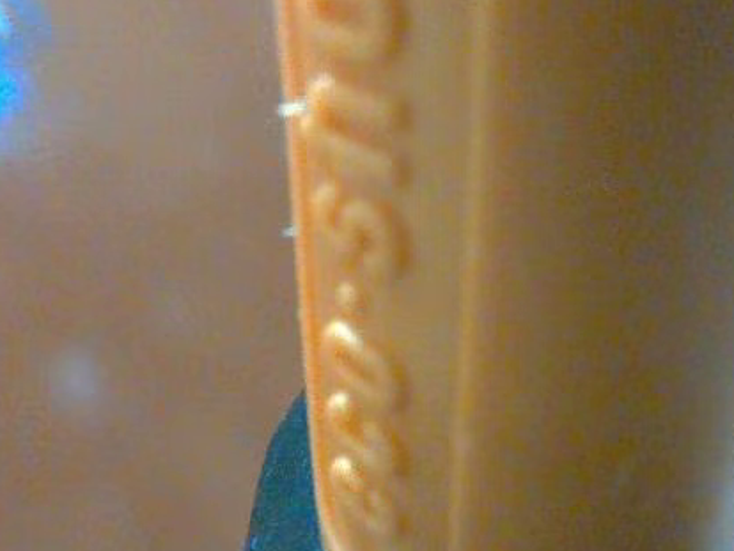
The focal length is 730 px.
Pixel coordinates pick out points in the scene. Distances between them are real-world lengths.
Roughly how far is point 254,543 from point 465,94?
0.05m

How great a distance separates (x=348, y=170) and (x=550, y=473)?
0.091ft

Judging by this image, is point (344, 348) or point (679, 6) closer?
point (679, 6)

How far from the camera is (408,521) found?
0.06 m

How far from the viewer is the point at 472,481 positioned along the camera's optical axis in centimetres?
5.8

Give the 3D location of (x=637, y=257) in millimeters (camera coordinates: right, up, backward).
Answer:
(18, 1, -47)

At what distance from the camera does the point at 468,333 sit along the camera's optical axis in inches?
2.08

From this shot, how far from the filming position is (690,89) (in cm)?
4.1

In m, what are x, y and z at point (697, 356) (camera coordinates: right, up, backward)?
(0.023, -0.006, -0.050)

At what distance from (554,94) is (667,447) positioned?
0.03 m

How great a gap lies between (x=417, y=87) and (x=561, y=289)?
0.055ft

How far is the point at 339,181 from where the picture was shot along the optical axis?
0.180 ft

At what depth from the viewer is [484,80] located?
45 millimetres

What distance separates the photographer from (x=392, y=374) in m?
0.06

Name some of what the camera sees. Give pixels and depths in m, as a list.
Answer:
- orange broom handle (605, 236): 0.047 m

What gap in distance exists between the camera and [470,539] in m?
0.06
